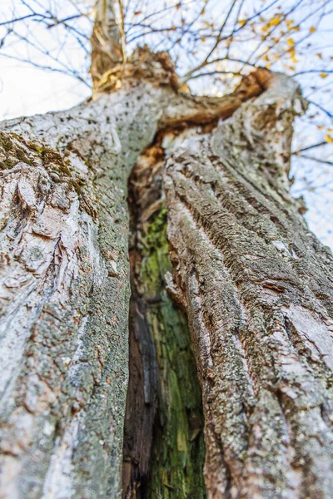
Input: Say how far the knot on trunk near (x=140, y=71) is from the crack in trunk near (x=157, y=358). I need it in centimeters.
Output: 141.5 centimeters
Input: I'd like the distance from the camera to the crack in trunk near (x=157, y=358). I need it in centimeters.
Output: 106.1 centimeters
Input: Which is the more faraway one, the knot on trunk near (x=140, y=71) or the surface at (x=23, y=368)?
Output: the knot on trunk near (x=140, y=71)
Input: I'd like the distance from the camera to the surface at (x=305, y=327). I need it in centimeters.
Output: 71.9 centimeters
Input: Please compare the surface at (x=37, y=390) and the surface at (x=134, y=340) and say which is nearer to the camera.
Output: the surface at (x=37, y=390)
